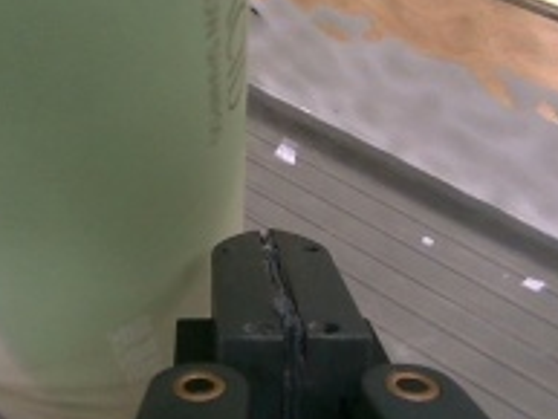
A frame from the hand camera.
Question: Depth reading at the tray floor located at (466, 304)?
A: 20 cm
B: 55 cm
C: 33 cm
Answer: A

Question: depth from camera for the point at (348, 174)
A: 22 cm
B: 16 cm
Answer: A

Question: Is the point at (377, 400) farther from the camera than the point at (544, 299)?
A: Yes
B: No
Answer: B

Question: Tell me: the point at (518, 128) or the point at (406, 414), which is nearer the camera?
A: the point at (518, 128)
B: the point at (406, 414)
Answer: B

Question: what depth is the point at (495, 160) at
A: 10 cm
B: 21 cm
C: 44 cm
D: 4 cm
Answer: B

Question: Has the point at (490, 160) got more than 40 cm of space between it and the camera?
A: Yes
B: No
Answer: B

